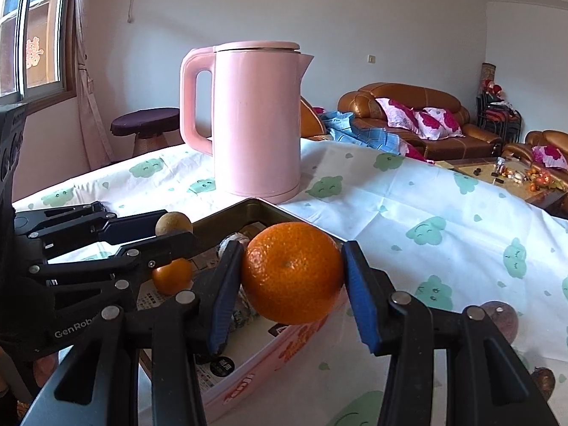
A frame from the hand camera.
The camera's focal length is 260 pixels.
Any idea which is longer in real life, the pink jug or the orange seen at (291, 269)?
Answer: The pink jug
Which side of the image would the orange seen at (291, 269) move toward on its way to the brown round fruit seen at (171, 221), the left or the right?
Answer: Left
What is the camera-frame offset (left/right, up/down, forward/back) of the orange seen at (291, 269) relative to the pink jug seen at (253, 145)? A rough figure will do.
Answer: 5cm right, then 8cm down, then 25cm back
